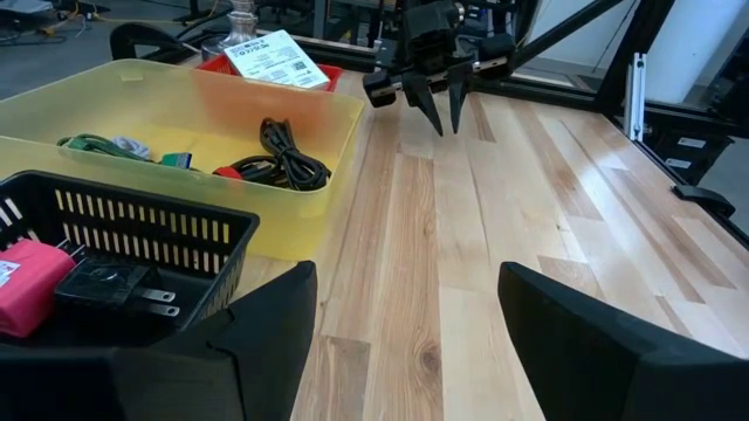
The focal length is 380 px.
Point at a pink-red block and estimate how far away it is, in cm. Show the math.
Pixel: (28, 287)
Edge pixels: (37, 241), (37, 326)
Size in pixels = 326 - 241 = 85 px
Physical size: about 4.7 cm
Distance from the camera = focal length * physical size / size in pixels = 380 * 4.7 / 85 = 21.0 cm
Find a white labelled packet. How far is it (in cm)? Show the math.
Pixel: (275, 59)
Edge pixels: (225, 48), (314, 62)
Size in pixels = sqrt((314 - 225)^2 + (62 - 48)^2) = 90 px
Physical size: about 11.1 cm
Distance from the camera = focal length * physical size / size in pixels = 380 * 11.1 / 90 = 46.9 cm
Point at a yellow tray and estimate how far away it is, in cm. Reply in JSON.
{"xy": [293, 222], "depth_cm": 25.3}
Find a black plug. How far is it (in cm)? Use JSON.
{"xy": [111, 287], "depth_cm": 20.1}
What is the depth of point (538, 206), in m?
0.393
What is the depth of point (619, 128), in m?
0.640
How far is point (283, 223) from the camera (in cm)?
25.4
